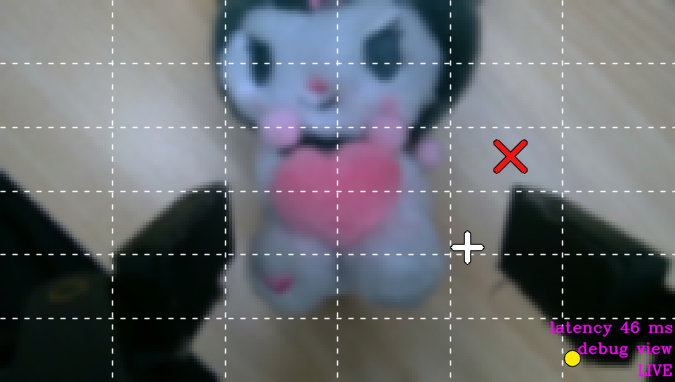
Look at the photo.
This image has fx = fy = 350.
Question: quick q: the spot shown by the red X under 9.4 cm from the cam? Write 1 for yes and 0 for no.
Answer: 0

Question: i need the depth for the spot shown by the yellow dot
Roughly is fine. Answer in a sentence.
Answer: The camera is separated from the spot shown by the yellow dot by 13 cm.

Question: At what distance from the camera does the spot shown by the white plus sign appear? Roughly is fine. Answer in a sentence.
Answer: From the lens, the spot shown by the white plus sign is about 13 cm away.

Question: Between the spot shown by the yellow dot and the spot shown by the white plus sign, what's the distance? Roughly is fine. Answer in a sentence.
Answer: The actual distance between the spot shown by the yellow dot and the spot shown by the white plus sign is close to 6 cm.

